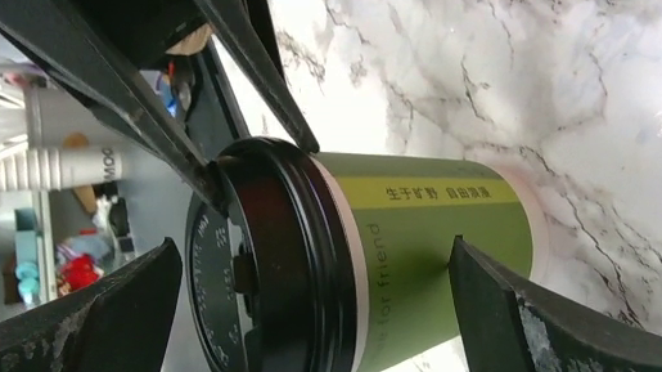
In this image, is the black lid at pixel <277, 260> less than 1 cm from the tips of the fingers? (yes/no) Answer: No.
